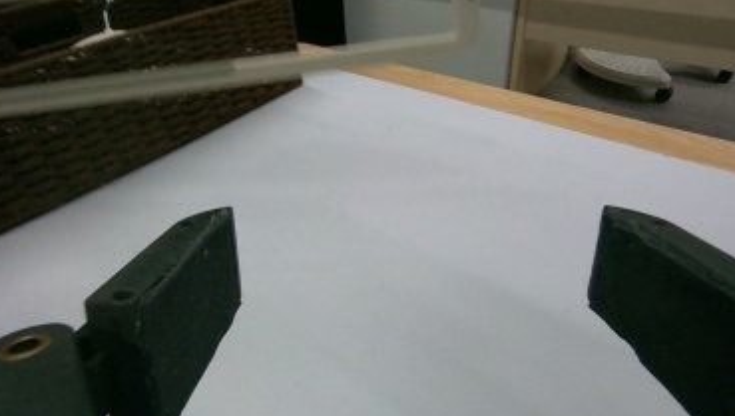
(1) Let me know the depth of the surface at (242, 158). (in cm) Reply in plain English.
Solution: I'd estimate 44.2 cm.
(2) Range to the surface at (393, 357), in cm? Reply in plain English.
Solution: Around 25.7 cm.
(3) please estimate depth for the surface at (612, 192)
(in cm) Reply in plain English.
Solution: I'd estimate 35.4 cm.
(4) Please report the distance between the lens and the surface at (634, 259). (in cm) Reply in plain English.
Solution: Roughly 8.4 cm from the viewpoint.
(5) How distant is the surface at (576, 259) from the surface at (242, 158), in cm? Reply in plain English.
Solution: I get 32.0 cm.
